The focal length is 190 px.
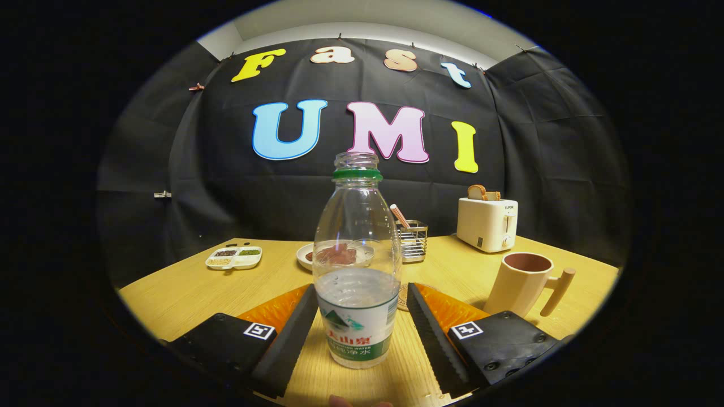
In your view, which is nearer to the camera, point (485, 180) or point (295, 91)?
point (295, 91)

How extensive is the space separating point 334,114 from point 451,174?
0.571 metres

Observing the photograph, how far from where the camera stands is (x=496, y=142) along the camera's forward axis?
0.810 m

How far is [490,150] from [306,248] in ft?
3.346

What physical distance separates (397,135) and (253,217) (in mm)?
676

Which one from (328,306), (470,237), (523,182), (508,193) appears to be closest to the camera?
(328,306)

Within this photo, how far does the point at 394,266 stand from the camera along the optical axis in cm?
11.6

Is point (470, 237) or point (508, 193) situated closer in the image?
point (470, 237)

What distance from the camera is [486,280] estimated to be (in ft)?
0.935

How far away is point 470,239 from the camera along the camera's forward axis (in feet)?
1.668

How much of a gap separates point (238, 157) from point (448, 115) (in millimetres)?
964

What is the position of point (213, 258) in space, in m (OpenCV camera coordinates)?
(-0.408, 0.142, 0.346)

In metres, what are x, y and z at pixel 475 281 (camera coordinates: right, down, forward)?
(0.209, 0.157, 0.291)

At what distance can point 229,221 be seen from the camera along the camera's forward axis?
1.953ft

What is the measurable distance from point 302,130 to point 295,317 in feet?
2.307

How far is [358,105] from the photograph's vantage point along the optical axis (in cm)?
64.4

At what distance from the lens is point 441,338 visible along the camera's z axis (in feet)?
0.216

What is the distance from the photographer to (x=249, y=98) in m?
0.546

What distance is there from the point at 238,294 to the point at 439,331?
334 mm

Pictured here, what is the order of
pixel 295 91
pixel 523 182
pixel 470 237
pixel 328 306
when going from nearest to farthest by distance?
pixel 328 306
pixel 470 237
pixel 295 91
pixel 523 182

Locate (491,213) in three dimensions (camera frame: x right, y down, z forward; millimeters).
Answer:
(326, 7, 412)

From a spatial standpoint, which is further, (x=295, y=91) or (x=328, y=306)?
(x=295, y=91)

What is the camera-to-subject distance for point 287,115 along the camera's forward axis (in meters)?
0.593
